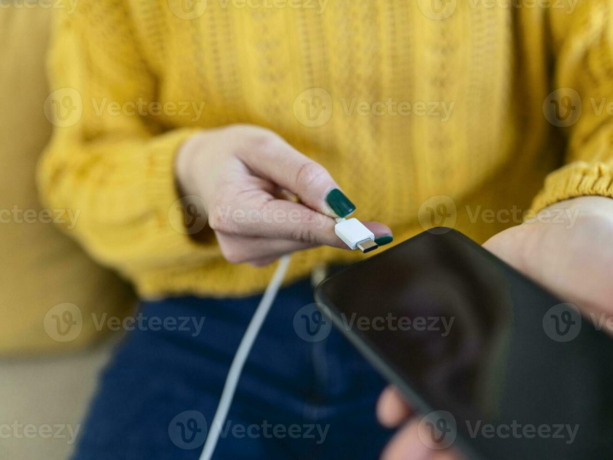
camera range to the white usb connector (centimetres) ... 29.9
the white usb connector span across (centimetres) ... 1.3
